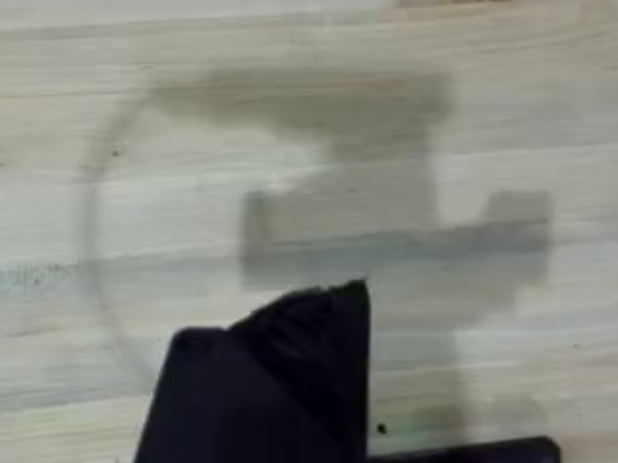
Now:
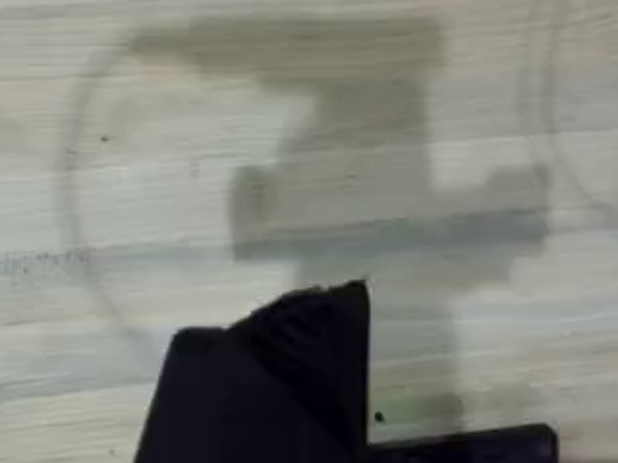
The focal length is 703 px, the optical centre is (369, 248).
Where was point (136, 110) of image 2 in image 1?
[146, 126]
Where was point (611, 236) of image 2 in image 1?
[609, 248]
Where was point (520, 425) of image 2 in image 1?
[523, 437]
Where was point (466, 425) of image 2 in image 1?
[469, 438]
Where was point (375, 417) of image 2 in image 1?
[378, 427]
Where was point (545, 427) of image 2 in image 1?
[548, 439]
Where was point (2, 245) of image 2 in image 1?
[15, 257]
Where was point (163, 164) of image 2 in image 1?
[171, 178]
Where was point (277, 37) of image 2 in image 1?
[281, 56]
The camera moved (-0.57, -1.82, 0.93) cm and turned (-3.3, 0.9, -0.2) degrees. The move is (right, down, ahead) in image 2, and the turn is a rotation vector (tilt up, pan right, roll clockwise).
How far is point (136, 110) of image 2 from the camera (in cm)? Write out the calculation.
Match in image 1: (146, 126)
Lens distortion: small
Without the rotation = (146, 126) rotated by (3.3, -0.9, 0.2) degrees = (132, 82)
Parallax in y = 82 - 110 = -28 px
Pixels from centre = 82 - 248 = -166 px
Depth = (focal length * move down - pixels from centre * move ahead) / parallax = (703 * (-1.82) - (-166) * 0.93) / (-28) = (-1279.46 - (-154.38)) / (-28) = -1125.08 / (-28) = 40.2 cm
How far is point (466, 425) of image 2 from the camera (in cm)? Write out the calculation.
Match in image 1: (469, 438)
Lens distortion: small
Without the rotation = (469, 438) rotated by (3.3, -0.9, 0.2) degrees = (456, 395)
Parallax in y = 395 - 425 = -30 px
Pixels from centre = 395 - 248 = 147 px
Depth = (focal length * move down - pixels from centre * move ahead) / parallax = (703 * (-1.82) - 147 * 0.93) / (-30) = (-1279.46 - 136.71) / (-30) = -1416.17 / (-30) = 47.2 cm
